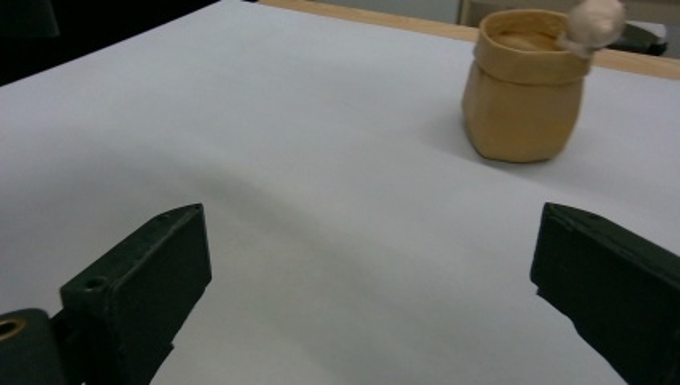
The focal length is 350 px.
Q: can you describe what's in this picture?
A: a dark two-jawed gripper is open over a white tabletop, with a tan, folded-rim bag and a blurry pale rounded thing by its rim toward the back right.
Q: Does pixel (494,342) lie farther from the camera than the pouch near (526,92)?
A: no
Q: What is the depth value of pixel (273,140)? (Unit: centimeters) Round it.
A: 29
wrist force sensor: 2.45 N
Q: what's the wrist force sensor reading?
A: 2.45 N
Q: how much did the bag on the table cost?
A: can't tell its price from a photo.
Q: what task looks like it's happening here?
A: maybe handling something at a small bag
